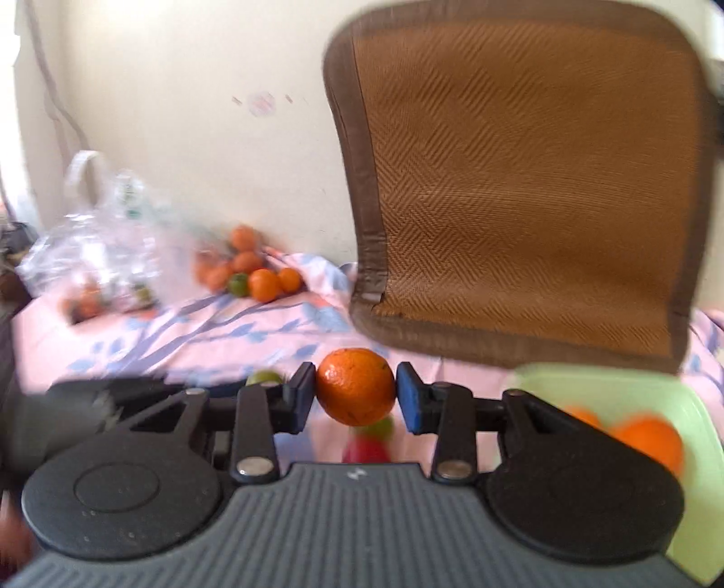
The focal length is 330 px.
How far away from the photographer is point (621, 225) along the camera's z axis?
231 millimetres

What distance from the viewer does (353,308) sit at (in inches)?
14.21

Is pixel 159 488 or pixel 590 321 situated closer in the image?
pixel 159 488

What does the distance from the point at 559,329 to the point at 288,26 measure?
0.416 meters

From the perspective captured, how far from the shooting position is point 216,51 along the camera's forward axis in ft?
1.039

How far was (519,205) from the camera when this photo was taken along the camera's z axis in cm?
27.3

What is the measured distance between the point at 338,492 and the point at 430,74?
30.2cm

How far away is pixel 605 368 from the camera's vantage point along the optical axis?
0.771ft

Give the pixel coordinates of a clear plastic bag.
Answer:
(91, 244)

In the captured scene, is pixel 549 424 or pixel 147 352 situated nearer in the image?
pixel 549 424

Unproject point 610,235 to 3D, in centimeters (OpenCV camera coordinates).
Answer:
(23.5, -4.9, 24.1)

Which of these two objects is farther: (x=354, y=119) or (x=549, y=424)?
(x=354, y=119)

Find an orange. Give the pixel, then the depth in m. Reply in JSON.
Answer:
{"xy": [355, 386], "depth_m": 0.126}

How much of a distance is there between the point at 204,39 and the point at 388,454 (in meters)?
0.483

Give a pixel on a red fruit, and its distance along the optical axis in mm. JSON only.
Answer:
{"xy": [367, 450], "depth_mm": 190}

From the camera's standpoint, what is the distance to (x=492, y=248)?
31.0cm

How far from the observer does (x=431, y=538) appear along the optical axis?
3.7 cm

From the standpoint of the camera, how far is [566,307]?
0.289m

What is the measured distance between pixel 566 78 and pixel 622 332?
0.799 feet

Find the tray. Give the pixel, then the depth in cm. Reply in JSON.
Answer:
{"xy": [634, 385], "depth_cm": 16.8}

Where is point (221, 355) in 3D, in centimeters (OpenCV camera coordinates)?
(-12.7, 6.4, 30.4)
